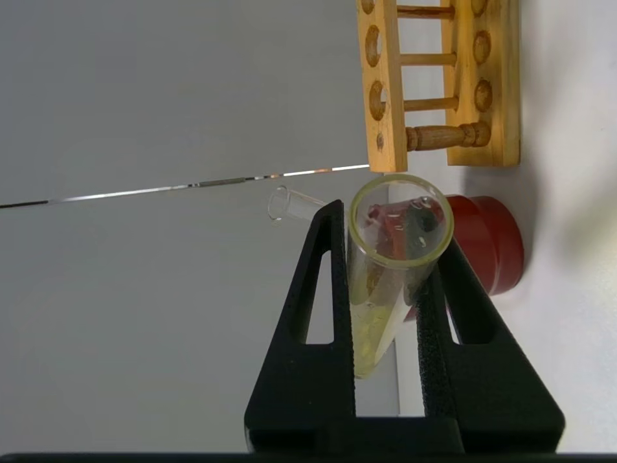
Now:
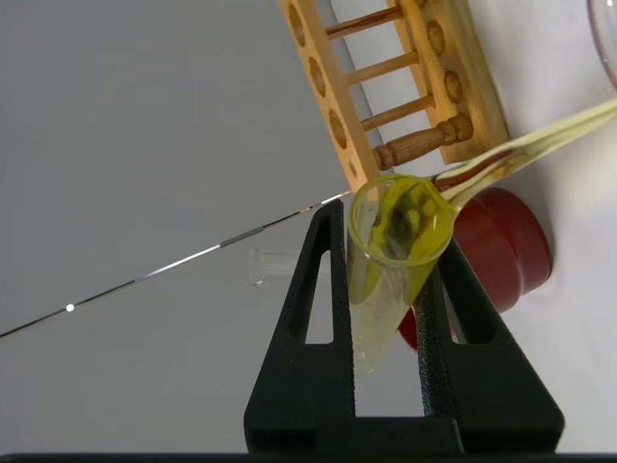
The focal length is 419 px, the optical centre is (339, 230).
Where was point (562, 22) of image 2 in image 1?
[605, 67]
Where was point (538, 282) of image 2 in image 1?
[510, 284]
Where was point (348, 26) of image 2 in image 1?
[405, 10]
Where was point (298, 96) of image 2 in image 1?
[313, 63]
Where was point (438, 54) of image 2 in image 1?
[478, 63]
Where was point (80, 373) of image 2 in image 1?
[13, 278]
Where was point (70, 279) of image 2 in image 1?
[28, 177]
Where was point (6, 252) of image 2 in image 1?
out of view
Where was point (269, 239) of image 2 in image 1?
[248, 193]
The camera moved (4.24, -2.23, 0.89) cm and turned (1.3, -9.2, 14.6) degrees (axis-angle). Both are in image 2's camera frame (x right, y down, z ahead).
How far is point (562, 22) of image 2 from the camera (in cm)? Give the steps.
Match in image 1: (605, 67)
Lens distortion: small
With the camera's turn undone = (605, 67) rotated by (-1.3, 9.2, -14.6) degrees = (649, -18)
Parallax in x = 649 − 562 = 87 px
Pixels from centre = 649 − 339 = 310 px
Depth = (focal length × move right − pixels from centre × move ahead) ÷ parallax = (419 × 4.24 − 310 × 0.89) ÷ 87 = (1776.56 − 275.9) ÷ 87 = 1500.66 ÷ 87 = 17.2 cm
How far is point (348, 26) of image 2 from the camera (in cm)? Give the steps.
Match in image 1: (405, 10)
Lens distortion: small
With the camera's turn undone = (405, 10) rotated by (-1.3, 9.2, -14.6) degrees = (416, -2)
Parallax in x = 416 − 348 = 68 px
Pixels from centre = 416 − 339 = 77 px
Depth = (focal length × move right − pixels from centre × move ahead) ÷ parallax = (419 × 4.24 − 77 × 0.89) ÷ 68 = (1776.56 − 68.53) ÷ 68 = 1708.03 ÷ 68 = 25.1 cm
